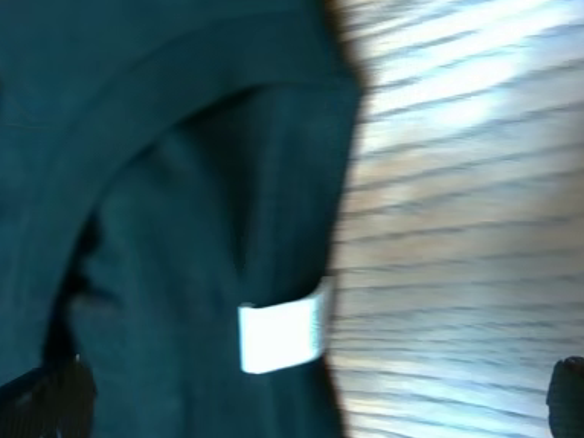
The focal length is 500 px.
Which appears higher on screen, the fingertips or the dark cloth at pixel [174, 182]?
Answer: the dark cloth at pixel [174, 182]
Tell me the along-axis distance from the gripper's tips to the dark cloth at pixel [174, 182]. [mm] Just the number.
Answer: 92
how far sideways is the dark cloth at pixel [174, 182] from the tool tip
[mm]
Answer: 53 to the left
